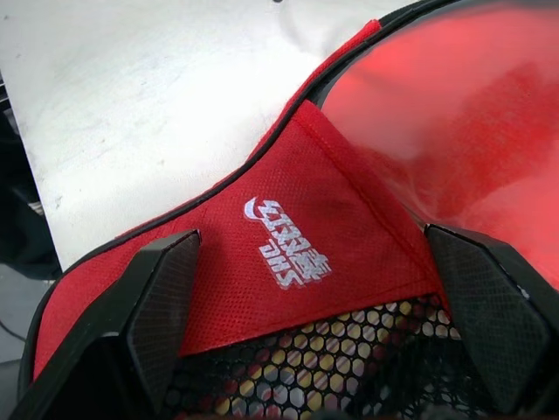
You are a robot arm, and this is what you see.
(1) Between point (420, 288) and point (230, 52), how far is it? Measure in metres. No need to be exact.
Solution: Roughly 0.15m
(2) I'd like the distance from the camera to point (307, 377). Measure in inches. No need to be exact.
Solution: Roughly 4in
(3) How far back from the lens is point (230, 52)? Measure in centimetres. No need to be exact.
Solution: Roughly 18cm
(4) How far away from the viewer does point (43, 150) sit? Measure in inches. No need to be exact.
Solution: Roughly 6in
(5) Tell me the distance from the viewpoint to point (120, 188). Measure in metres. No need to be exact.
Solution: Roughly 0.15m
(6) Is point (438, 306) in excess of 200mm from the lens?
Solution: Nope
